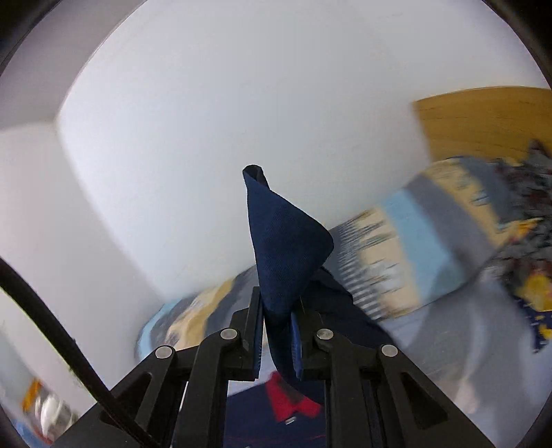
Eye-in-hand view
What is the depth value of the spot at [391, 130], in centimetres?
88.0 cm.
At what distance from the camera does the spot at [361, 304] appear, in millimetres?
515 mm.
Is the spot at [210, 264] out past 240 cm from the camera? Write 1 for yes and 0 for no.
0
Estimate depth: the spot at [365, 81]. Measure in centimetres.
78.4 cm.
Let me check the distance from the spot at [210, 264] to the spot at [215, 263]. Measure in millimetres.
29 mm.
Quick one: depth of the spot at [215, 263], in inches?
49.2 in.
